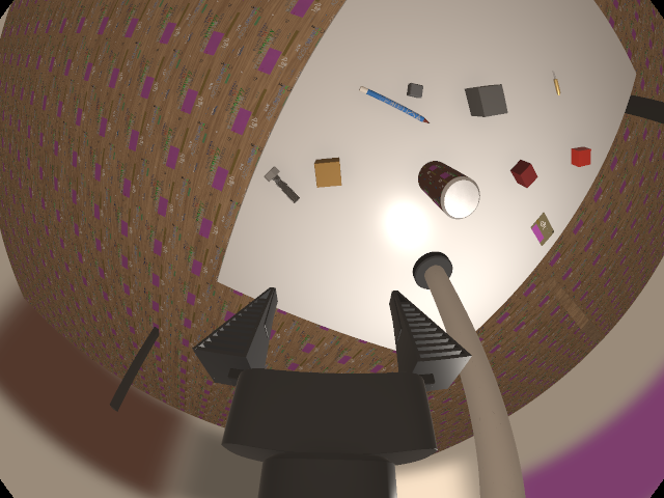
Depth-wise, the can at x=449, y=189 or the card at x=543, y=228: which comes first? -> the can
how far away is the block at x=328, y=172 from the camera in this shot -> 39.0cm
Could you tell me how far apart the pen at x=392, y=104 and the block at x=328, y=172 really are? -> 15.9cm
